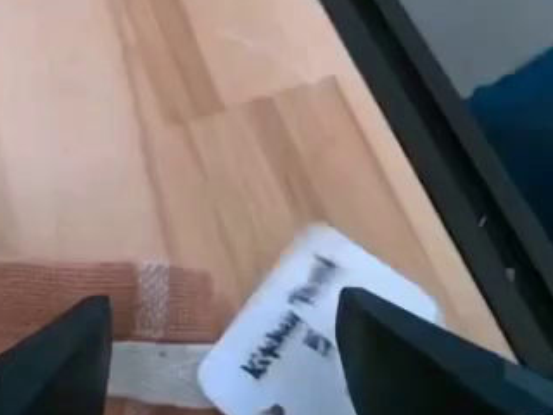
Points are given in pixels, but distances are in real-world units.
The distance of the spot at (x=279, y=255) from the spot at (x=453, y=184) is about 5 cm.
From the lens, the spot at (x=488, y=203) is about 15 cm away.
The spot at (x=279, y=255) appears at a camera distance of 14 cm.
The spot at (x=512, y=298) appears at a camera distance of 14 cm.
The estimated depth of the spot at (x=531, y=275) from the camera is 14 cm.
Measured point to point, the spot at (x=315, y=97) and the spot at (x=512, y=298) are 7 cm apart.
